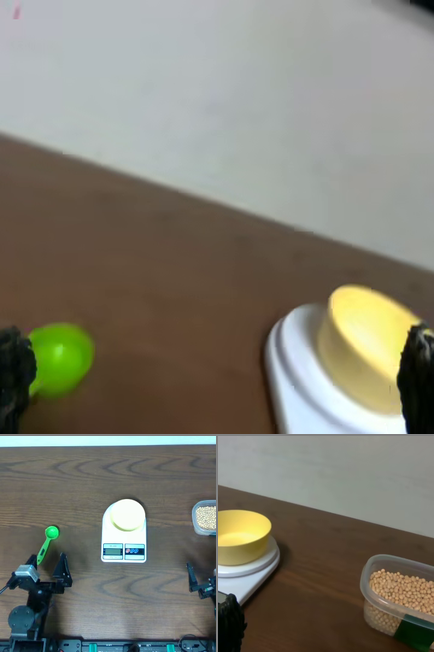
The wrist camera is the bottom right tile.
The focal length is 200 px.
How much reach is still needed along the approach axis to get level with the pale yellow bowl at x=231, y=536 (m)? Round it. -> ~0.26 meters.
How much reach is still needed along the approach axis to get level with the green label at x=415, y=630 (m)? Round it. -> ~0.10 meters.
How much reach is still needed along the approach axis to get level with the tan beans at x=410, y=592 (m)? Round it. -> ~0.16 meters.
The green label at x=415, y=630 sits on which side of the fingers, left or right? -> Right.
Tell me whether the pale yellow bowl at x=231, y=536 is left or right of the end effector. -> Left.
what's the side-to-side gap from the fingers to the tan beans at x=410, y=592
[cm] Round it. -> Right: 11 centimeters.
